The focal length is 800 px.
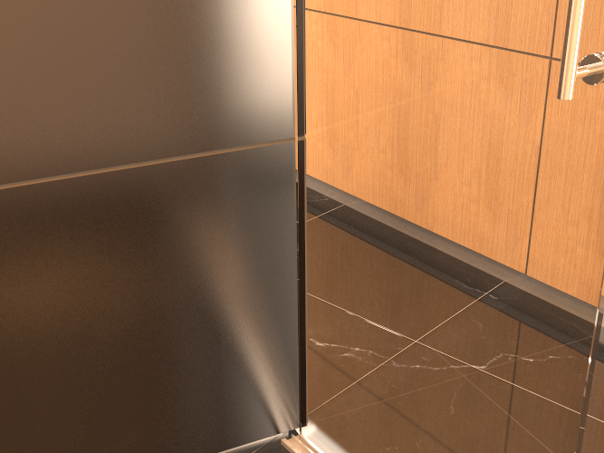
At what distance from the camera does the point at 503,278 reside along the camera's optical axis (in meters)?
1.53

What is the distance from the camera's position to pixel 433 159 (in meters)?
1.60

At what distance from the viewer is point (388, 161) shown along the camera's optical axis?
1.71 metres

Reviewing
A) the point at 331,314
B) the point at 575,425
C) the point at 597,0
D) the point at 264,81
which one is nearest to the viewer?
the point at 597,0

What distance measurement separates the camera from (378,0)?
1610 mm

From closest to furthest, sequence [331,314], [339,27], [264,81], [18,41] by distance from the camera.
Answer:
[18,41] < [339,27] < [264,81] < [331,314]

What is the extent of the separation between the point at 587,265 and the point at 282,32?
89cm

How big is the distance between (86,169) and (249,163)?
39cm

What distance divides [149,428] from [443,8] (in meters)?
1.30

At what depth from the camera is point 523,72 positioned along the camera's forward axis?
1.37 m

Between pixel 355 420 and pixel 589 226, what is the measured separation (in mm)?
954

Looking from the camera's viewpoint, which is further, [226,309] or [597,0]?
[226,309]

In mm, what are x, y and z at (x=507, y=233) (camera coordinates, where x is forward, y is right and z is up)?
(1490, 378, -12)

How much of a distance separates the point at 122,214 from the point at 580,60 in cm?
106

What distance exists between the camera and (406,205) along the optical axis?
1.70 m

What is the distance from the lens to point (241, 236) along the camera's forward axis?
202cm

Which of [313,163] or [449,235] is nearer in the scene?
[449,235]

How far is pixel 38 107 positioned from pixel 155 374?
0.76 m

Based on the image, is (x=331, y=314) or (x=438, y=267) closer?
(x=438, y=267)

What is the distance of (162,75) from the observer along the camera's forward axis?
177 cm

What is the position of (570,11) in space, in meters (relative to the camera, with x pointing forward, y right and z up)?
(1.18, 0.39, 0.31)

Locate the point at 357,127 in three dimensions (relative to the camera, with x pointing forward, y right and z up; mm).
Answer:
(1767, 121, 218)

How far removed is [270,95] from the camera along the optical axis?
6.26ft
